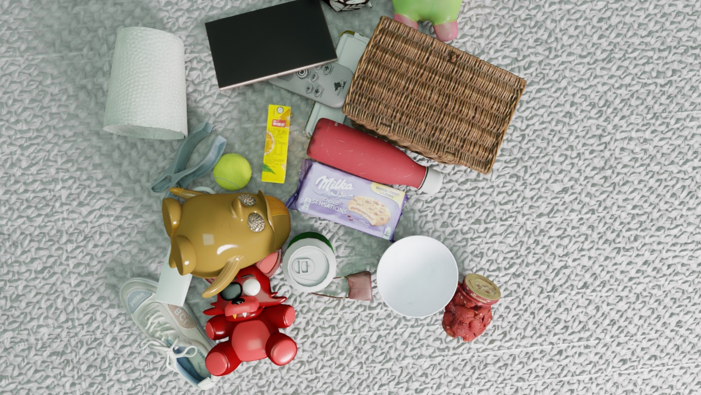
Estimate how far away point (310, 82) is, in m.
0.877
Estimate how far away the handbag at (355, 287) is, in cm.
92.8
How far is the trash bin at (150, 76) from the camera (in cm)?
84.2
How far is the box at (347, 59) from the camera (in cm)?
90.7
